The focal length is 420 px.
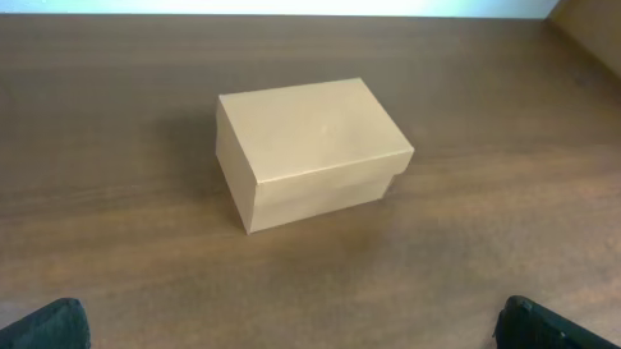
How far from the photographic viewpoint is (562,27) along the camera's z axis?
107.3 centimetres

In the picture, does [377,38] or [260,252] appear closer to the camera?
[260,252]

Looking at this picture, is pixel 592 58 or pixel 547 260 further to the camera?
pixel 592 58

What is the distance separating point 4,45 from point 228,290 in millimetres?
513

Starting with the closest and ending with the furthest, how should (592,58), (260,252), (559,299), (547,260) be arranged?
(260,252), (559,299), (547,260), (592,58)

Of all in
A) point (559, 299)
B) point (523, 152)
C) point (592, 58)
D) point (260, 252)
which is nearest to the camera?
point (260, 252)

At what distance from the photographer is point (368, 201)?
1.822 ft

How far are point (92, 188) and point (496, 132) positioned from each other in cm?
63.4

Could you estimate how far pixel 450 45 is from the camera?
0.891 meters

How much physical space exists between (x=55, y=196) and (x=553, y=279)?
62.1 centimetres

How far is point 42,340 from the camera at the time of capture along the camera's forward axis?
3.04 inches

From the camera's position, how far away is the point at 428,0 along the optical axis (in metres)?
0.919

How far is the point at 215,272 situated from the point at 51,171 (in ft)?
0.767

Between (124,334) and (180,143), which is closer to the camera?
(124,334)

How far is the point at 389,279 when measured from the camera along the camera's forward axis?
49.0 centimetres

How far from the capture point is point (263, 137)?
44.5cm

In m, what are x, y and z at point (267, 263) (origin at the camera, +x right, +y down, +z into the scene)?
(-0.049, 0.101, 0.467)

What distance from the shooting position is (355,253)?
50.2cm

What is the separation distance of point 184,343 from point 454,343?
11.23 inches

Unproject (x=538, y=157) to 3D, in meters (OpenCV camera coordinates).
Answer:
(0.382, -0.028, 0.705)

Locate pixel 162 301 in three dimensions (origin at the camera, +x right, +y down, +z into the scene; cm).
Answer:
(-15.0, 12.8, 41.5)

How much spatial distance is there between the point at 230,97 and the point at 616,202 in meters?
0.627

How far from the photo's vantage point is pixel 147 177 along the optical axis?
50.6cm
